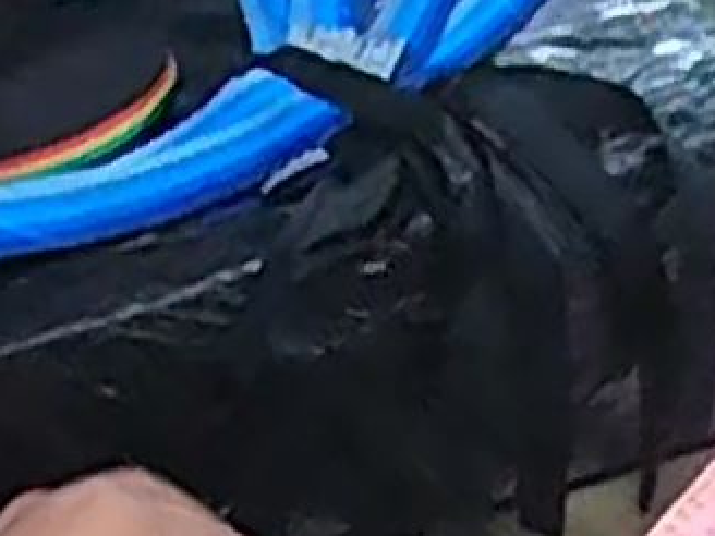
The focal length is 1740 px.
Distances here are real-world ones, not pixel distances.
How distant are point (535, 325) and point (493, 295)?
0.017 m

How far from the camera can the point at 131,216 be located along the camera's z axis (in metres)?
0.508

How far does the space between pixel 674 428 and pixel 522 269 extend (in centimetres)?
8.5

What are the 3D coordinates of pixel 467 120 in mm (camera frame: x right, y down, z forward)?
(31, -42, 492)

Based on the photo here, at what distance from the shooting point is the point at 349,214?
480 millimetres

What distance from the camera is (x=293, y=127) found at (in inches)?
20.01

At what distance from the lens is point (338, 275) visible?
0.486m

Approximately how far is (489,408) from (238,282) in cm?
8.8

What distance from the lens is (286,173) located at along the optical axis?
1.650 feet

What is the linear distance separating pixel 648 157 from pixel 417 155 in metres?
0.069

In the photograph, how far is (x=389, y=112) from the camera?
502 millimetres

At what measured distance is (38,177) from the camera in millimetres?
514

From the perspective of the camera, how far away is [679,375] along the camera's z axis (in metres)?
0.537

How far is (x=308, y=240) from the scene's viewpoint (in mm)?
479

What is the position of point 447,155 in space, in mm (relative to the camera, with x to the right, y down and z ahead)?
(25, -31, 487)

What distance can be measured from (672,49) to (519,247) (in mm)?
94

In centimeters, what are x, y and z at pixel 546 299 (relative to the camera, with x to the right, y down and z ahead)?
(5.5, 0.9, 50.6)
